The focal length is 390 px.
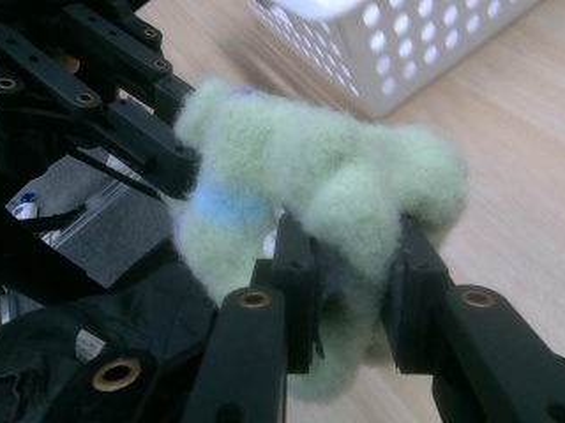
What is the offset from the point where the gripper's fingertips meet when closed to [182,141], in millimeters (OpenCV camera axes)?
(-51, -31, 26)

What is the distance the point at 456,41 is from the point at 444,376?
0.666 feet

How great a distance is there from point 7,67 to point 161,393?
5.24 inches

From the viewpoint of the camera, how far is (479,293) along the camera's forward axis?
2.69 inches

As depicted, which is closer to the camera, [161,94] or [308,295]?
[308,295]

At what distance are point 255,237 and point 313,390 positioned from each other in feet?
0.131

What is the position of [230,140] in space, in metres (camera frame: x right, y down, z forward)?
(-0.012, -0.017, 0.094)

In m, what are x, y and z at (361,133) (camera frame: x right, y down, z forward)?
(0.019, -0.018, 0.089)

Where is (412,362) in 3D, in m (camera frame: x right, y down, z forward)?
(0.026, 0.030, 0.075)

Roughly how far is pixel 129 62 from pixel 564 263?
0.203 m

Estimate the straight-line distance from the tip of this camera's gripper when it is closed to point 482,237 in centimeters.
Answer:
10.2

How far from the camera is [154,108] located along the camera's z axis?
16.7 centimetres

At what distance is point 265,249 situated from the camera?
0.318 ft

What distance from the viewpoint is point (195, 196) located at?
0.103 metres

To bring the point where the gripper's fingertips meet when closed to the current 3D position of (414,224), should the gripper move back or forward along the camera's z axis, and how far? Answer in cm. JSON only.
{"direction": "back", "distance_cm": 2.2}

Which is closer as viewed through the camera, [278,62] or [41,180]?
[278,62]

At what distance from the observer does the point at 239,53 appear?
333 millimetres

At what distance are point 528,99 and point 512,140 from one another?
28mm

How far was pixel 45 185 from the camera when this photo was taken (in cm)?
154.1

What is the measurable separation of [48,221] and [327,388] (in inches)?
57.38

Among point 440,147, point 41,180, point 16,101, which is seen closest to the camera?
point 440,147

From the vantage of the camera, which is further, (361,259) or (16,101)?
(16,101)

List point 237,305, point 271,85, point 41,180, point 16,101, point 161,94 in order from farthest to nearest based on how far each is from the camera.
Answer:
point 41,180 → point 271,85 → point 161,94 → point 16,101 → point 237,305

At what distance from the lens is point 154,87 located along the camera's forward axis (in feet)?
0.536

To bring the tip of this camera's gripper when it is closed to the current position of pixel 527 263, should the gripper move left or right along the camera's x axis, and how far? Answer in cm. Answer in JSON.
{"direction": "right", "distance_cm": 9.2}

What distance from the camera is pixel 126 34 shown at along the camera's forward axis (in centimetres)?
16.8

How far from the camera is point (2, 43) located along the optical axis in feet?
0.457
